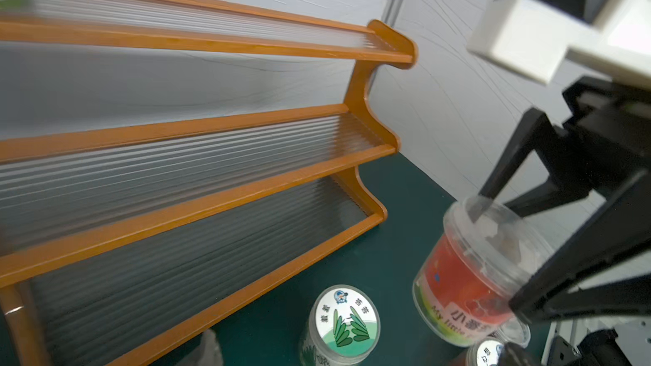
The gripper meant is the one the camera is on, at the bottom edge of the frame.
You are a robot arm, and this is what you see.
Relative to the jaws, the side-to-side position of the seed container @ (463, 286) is 5.3 cm to the right.
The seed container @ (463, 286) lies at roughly 14.5 cm from the camera.
